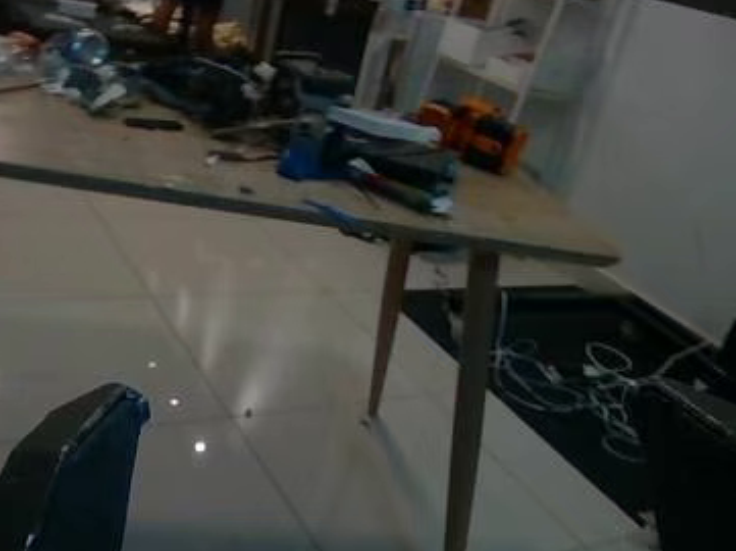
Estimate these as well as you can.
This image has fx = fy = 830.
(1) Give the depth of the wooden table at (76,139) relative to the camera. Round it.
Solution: The camera is separated from the wooden table at (76,139) by 1.1 m.
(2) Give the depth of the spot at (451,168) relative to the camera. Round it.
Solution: The camera is separated from the spot at (451,168) by 1.3 m.
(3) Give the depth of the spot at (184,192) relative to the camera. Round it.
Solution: The camera is separated from the spot at (184,192) by 1.0 m.
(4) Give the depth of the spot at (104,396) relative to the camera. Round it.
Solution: The camera is separated from the spot at (104,396) by 0.1 m.
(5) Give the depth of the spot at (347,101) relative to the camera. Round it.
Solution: The camera is separated from the spot at (347,101) by 1.5 m.
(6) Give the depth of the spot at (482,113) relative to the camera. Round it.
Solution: The camera is separated from the spot at (482,113) by 1.6 m.
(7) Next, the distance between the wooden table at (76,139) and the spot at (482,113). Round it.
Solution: Straight-line distance, the wooden table at (76,139) to the spot at (482,113): 0.8 m.
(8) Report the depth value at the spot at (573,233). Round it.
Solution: The spot at (573,233) sits 1.3 m from the camera.
